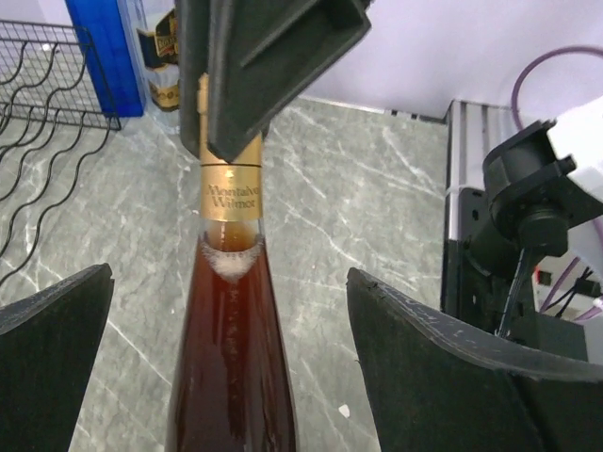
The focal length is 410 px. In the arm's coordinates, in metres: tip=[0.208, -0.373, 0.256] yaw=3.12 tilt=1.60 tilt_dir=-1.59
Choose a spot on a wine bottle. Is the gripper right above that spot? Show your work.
Wine bottle: pixel (230, 410)
Going straight down, the gripper lands at: (233, 324)
Gap right in the picture ≈ -0.001 m
Gap up in the picture ≈ -0.028 m
Picture right, in the arm's axes = (cos(yaw), sin(yaw)) = (cos(3.12), sin(3.12)) = (-1.000, 0.022)
Picture up, in the arm's axes = (-sin(yaw), cos(yaw)) = (-0.022, -1.000)
Move = gap right * picture right + gap up * picture up = -0.001 * (-1.000, 0.022) + (-0.028) * (-0.022, -1.000) = (0.002, 0.028) m
Target = tip + move = (0.208, -0.373) + (0.002, 0.028) = (0.210, -0.345) m
Length of the move = sqrt(0.002^2 + 0.028^2) = 0.028 m
Lined up (within 0.02 m)? 0.028 >= 0.02, so no
